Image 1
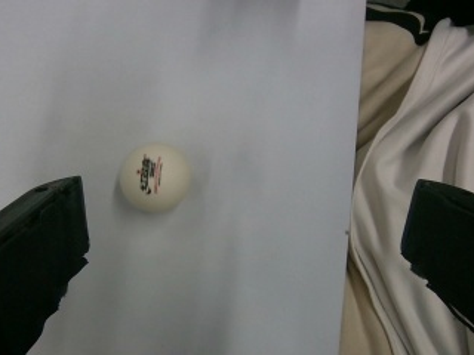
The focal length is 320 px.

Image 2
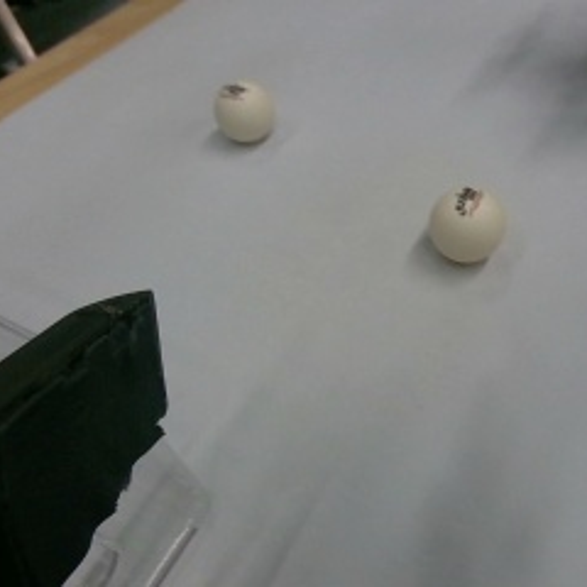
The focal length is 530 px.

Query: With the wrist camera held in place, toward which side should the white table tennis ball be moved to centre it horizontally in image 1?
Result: Right
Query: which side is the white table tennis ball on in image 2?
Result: Right
